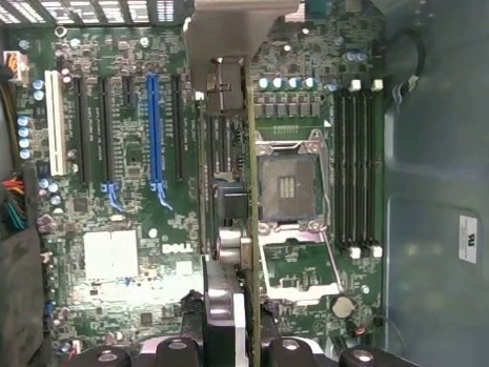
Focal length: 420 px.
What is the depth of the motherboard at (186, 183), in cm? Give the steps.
Real size ≈ 30.3 cm
Edge pixels: (39, 196), (380, 166)
Size in the image = √((380 − 39)² + (196 − 166)²) = 342 px
Depth = focal length × real size ÷ size in the image = 420 × 30.3 ÷ 342 = 37.2 cm
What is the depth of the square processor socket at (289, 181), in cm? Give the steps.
Real size ≈ 5.9 cm
Edge pixels: (289, 155), (289, 221)
Size in the image = 221 − 155 = 66 px
Depth = focal length × real size ÷ size in the image = 420 × 5.9 ÷ 66 = 37.5 cm
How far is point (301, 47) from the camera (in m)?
0.363
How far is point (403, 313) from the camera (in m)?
0.355
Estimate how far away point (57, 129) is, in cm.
34.1
